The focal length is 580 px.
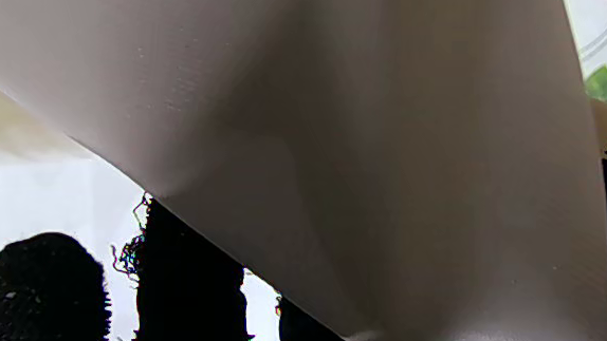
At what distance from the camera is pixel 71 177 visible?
43.0 cm

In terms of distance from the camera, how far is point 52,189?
424 mm

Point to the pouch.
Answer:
(290,87)

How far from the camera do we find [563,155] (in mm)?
75

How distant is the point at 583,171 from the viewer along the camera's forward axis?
75 mm
